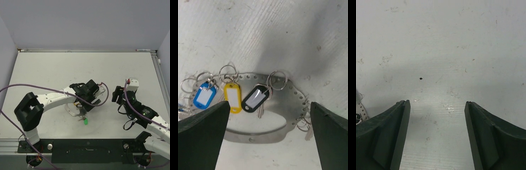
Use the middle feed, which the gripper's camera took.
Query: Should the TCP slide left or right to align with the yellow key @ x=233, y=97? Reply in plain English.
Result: Going by the photo, left.
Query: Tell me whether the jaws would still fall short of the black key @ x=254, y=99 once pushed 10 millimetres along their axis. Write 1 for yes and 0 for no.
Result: 1
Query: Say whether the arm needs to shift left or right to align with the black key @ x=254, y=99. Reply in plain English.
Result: left
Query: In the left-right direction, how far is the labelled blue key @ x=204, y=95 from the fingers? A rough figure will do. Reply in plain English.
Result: For the labelled blue key @ x=204, y=95: 95 millimetres left.
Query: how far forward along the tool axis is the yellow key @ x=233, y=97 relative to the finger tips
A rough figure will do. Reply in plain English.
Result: 40 millimetres forward.
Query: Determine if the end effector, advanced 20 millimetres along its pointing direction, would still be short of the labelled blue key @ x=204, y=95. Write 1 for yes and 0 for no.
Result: 1
